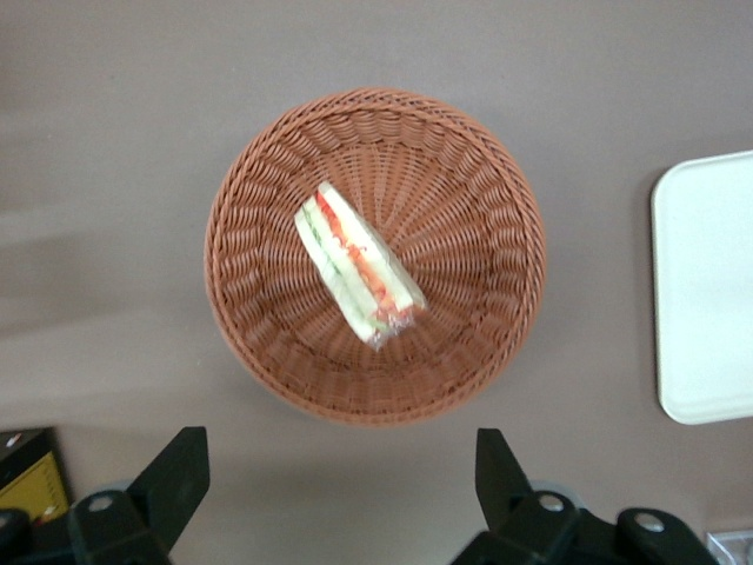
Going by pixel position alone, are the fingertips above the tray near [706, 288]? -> No.
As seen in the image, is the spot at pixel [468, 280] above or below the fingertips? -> Above.
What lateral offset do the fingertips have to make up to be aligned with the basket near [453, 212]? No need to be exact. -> Right: 8 cm.
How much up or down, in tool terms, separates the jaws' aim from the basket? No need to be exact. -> Up: 8 cm.
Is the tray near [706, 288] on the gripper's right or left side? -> Right.
